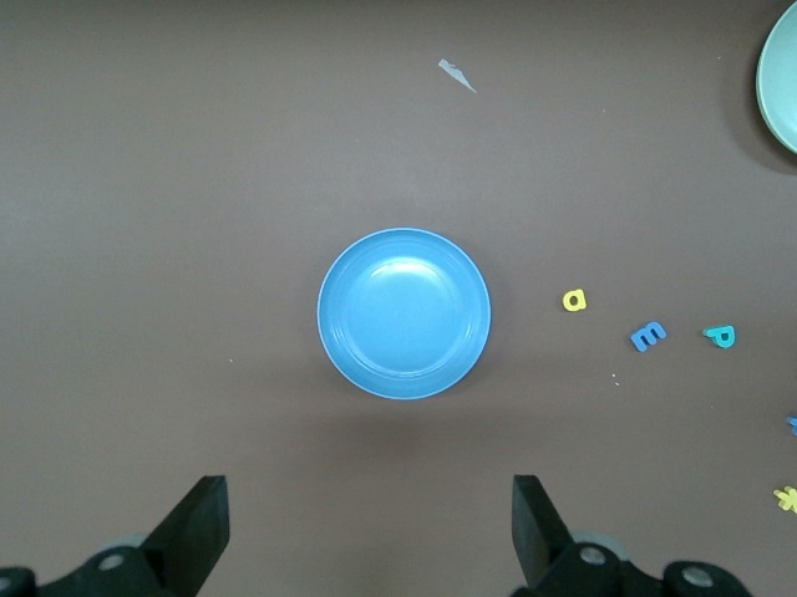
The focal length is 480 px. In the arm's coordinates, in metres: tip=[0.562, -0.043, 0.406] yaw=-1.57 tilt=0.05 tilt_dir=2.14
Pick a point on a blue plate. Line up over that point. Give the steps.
Blue plate: pixel (402, 299)
Where the gripper would land: (409, 316)
Error right in the image ≈ -0.007 m
Error up in the image ≈ 0.020 m
Image right, in the arm's axes = (cos(yaw), sin(yaw)) = (cos(-1.57), sin(-1.57)) = (0.001, -1.000)
Image up, in the arm's axes = (-sin(yaw), cos(yaw)) = (1.000, 0.001)
Move = error right × image right + error up × image up = -0.007 × (0.001, -1.000) + 0.020 × (1.000, 0.001) = (0.020, 0.007) m
Goal = tip + move = (0.562, -0.043) + (0.020, 0.007) = (0.582, -0.036) m
Distance to move = √(0.020² + 0.007²) = 0.021 m
Lined up already (within 0.02 m)? 0.021 ≥ 0.02, so no
